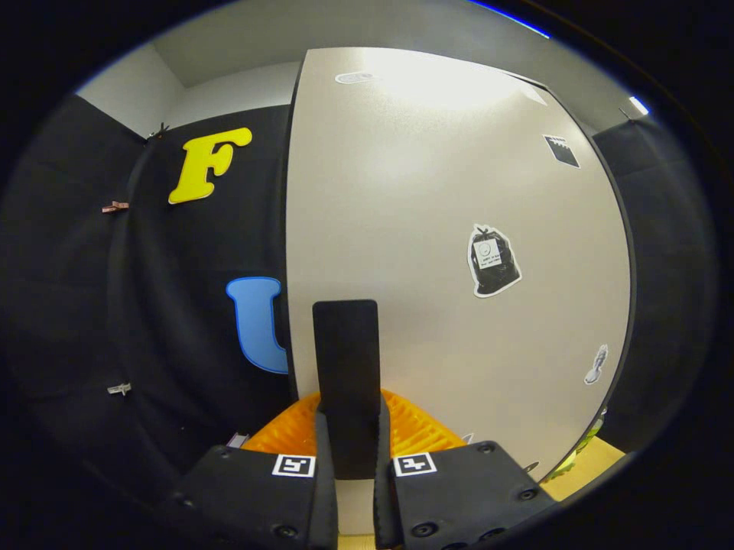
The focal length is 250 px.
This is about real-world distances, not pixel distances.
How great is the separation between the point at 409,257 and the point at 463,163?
0.105 m

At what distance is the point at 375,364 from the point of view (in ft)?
0.398

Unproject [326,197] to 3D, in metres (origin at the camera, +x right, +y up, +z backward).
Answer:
(-0.027, 0.061, -0.163)

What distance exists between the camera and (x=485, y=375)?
170mm

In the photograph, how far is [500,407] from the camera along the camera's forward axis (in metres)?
0.169

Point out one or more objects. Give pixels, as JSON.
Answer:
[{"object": "wooden floor", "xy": [586, 466]}]

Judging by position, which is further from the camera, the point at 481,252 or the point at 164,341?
the point at 164,341

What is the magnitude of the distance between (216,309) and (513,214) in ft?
2.206

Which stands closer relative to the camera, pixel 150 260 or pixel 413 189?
pixel 413 189

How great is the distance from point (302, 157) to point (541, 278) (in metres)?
0.222

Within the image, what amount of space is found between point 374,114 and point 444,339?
8.42 inches

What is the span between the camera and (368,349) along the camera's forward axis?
0.122 meters

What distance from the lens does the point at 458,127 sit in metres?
0.176

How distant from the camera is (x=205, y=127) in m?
0.607

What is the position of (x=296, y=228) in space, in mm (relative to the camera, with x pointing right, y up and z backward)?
(-47, 36, -159)

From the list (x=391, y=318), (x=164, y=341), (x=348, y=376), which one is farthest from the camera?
(x=164, y=341)

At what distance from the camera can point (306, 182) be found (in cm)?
16.2

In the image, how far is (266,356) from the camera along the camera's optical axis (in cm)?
57.5
